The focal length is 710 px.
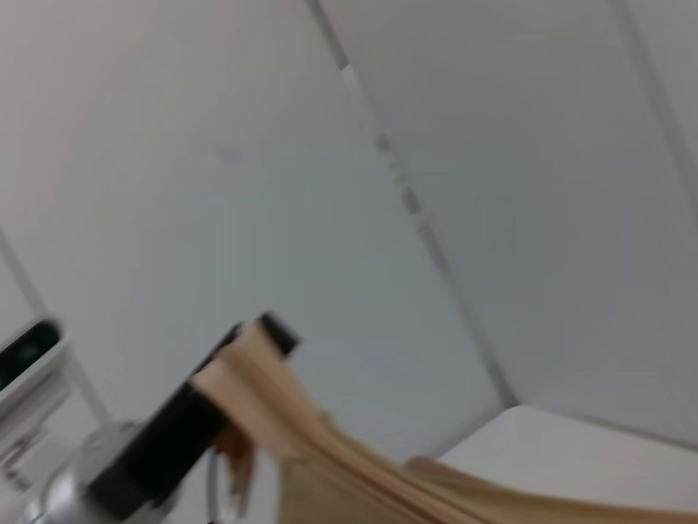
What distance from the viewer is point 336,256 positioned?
83.0 centimetres

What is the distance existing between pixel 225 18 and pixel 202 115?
110 millimetres

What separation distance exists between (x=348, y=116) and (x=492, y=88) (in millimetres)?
224

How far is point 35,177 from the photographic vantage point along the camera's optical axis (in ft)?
2.365

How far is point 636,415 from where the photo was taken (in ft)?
2.242

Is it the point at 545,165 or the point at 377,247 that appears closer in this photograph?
the point at 545,165

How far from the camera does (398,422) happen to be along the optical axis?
0.854m

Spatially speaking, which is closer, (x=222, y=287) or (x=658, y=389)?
(x=658, y=389)

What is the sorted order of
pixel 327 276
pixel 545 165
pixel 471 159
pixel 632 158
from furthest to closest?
pixel 327 276 > pixel 471 159 > pixel 545 165 > pixel 632 158

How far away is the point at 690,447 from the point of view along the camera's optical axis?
630 mm

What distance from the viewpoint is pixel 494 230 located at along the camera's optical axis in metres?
0.754

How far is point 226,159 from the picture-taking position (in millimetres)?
786

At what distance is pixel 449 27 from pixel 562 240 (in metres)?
0.226

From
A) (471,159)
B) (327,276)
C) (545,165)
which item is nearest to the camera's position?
(545,165)

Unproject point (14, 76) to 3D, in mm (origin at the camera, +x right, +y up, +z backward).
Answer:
(-329, 183, -715)

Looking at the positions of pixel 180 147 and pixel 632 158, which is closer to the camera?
pixel 632 158

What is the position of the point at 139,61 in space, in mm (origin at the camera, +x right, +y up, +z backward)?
(-219, 210, -755)

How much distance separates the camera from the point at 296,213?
81.3cm

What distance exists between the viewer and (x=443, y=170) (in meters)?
0.786

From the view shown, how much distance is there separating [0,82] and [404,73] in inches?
15.98

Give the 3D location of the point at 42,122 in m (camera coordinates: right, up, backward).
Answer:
(-0.306, 0.139, -0.724)

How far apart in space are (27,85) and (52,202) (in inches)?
4.65

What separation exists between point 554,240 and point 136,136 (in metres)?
0.439
